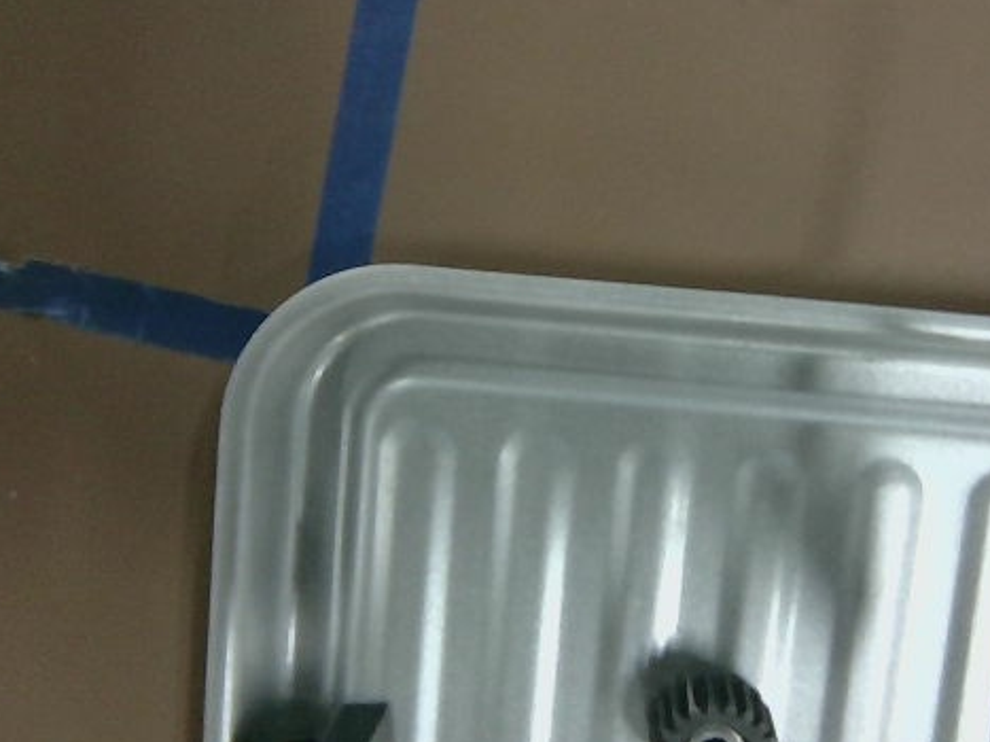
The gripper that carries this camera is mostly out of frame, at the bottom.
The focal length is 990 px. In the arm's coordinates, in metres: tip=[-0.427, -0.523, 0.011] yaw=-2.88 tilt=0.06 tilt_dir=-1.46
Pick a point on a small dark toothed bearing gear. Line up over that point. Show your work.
Small dark toothed bearing gear: pixel (711, 734)
Where the gripper would land: (685, 711)
Gap right in the picture: about 0.005 m
Gap up in the picture: about -0.004 m
Picture right, in the arm's axes = (cos(yaw), sin(yaw)) = (cos(-2.88), sin(-2.88)) = (-0.966, -0.259)
Picture up, in the arm's axes = (-sin(yaw), cos(yaw)) = (0.259, -0.966)
Move = gap right * picture right + gap up * picture up = 0.005 * (-0.966, -0.259) + (-0.004) * (0.259, -0.966) = (-0.006, 0.003) m
Target = tip + move = (-0.427, -0.523) + (-0.006, 0.003) = (-0.433, -0.520) m
Distance to move = sqrt((-0.006)^2 + 0.003^2) = 0.007 m
Lined up before the move (within 0.02 m)? 0.007 < 0.02, so yes
